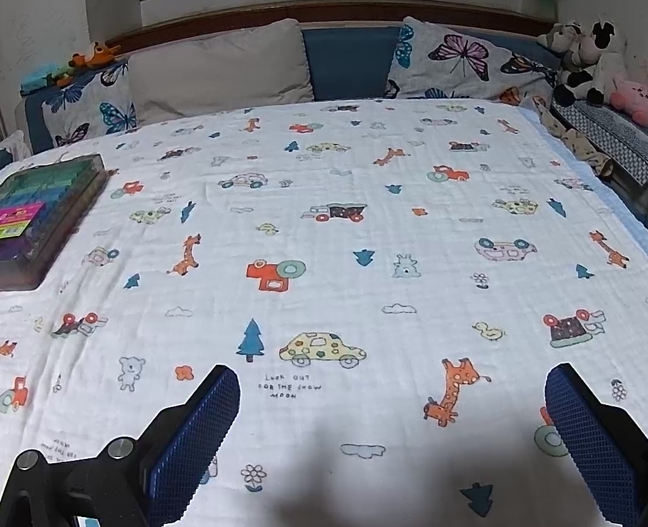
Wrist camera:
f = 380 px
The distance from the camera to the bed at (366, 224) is 32.6 cm.
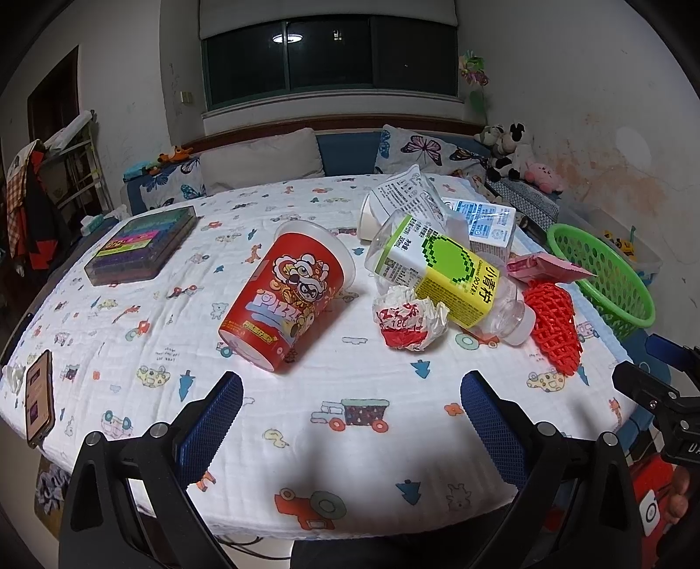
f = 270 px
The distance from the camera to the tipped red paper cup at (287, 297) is 20.4 cm.
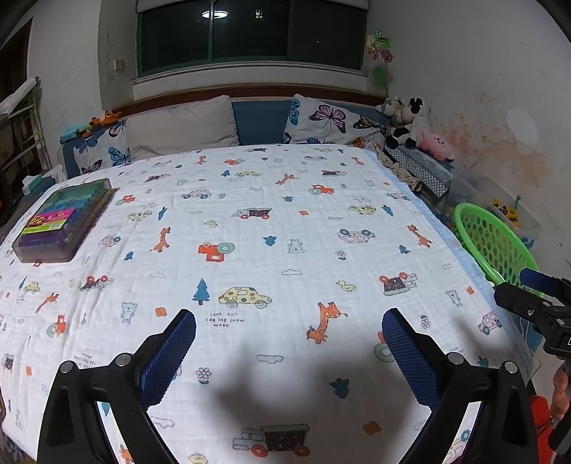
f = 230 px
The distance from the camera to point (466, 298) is 22.3 cm.
